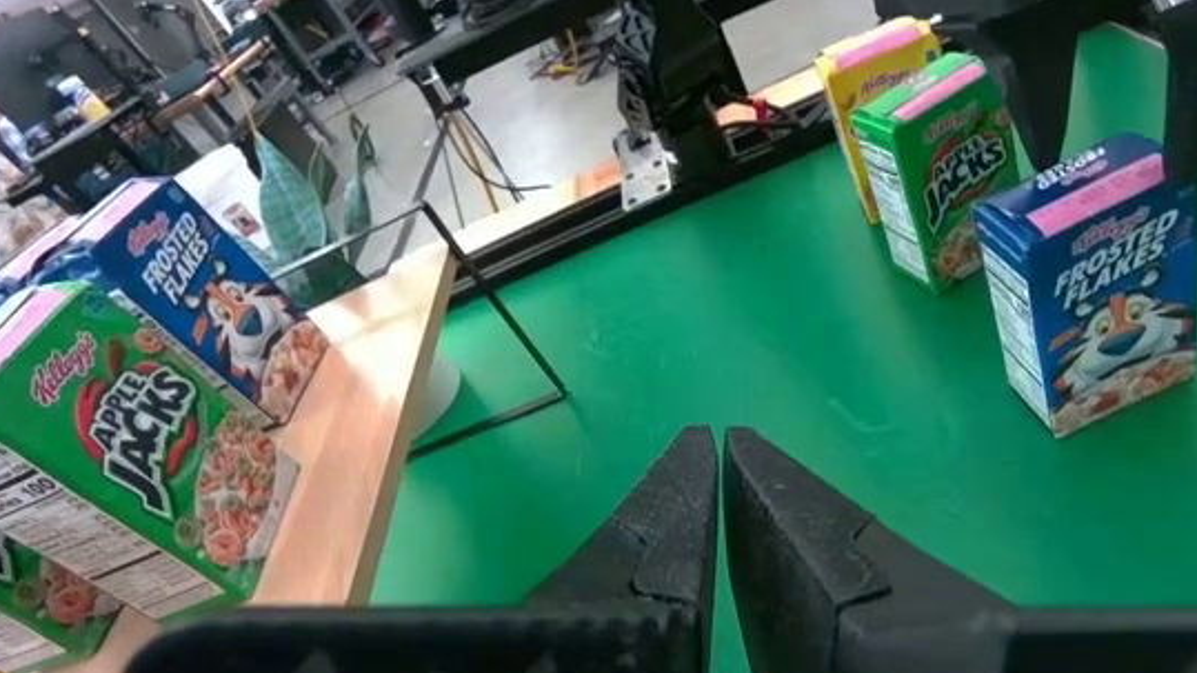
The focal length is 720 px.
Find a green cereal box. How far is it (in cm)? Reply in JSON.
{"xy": [936, 127], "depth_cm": 38.7}
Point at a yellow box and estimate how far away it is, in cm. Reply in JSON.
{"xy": [876, 58], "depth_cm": 45.3}
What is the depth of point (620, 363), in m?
0.535
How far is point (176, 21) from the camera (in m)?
3.964
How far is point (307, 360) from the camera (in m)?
0.404
